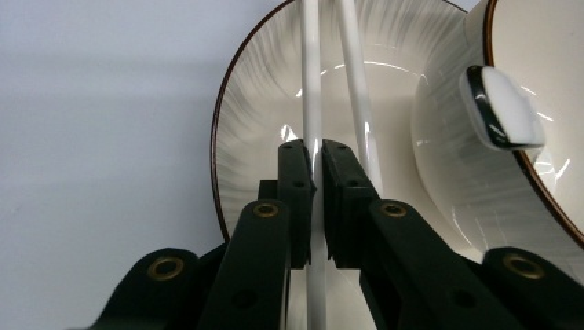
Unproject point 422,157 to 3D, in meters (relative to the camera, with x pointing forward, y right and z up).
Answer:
(0.108, 0.047, 0.003)

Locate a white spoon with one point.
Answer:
(357, 77)

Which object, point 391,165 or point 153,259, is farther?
point 391,165

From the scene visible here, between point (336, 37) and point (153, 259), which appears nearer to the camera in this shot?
point (153, 259)

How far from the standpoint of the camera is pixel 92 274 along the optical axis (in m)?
0.103

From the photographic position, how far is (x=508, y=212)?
0.262 feet

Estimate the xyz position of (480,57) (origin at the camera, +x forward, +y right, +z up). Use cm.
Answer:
(8.2, 5.2, 3.0)

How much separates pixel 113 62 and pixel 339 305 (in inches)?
5.43

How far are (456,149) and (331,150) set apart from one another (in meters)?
0.037

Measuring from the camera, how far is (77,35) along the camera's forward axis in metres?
0.126

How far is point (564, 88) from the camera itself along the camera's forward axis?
138mm

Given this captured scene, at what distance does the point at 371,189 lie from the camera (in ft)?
0.263

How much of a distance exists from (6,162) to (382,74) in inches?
6.50

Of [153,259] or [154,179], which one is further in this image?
[154,179]

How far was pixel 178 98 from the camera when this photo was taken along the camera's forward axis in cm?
13.0

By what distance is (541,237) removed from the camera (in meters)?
0.076

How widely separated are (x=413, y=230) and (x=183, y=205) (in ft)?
0.285

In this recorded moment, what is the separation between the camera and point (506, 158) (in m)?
0.074
